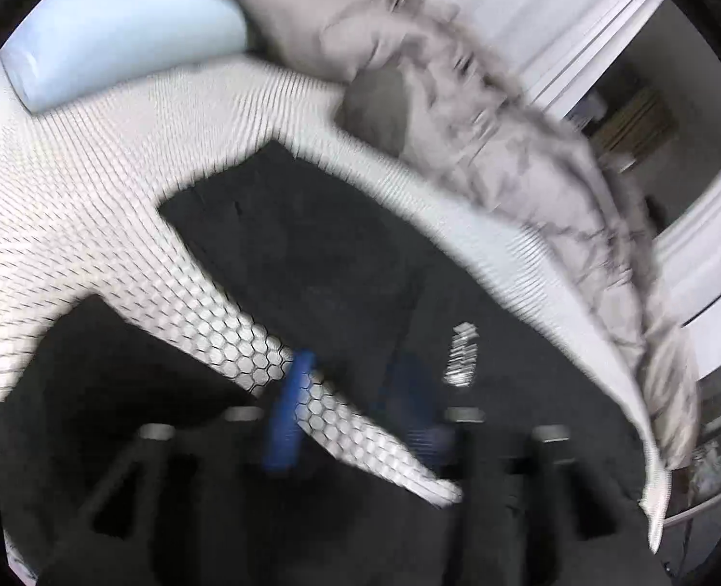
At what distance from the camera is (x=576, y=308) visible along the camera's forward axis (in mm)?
512

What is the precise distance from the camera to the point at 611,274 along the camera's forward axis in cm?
50.8

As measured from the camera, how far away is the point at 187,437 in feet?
0.23

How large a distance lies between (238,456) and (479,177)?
1.916 ft

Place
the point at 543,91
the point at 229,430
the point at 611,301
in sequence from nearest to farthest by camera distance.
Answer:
the point at 229,430
the point at 611,301
the point at 543,91

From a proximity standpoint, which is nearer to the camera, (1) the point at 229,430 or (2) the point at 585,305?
(1) the point at 229,430

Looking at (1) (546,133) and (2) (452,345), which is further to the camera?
(1) (546,133)

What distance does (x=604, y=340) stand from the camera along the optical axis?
18.81 inches

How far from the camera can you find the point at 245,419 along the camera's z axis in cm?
8.4

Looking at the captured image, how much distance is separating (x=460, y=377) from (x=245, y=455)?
0.26m

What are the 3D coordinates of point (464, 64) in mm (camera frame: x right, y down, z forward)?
(262, -562, 549)

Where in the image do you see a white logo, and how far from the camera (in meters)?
[462,354], 0.308 meters

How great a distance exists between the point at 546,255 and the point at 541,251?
0.65 inches

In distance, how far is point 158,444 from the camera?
0.06 meters

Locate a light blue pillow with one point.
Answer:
[122, 36]

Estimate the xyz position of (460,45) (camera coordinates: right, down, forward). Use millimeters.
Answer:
(262, -635, 540)

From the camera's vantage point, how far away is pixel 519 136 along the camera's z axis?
594 mm

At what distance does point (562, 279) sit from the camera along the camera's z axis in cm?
53.2

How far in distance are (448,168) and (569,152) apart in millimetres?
395
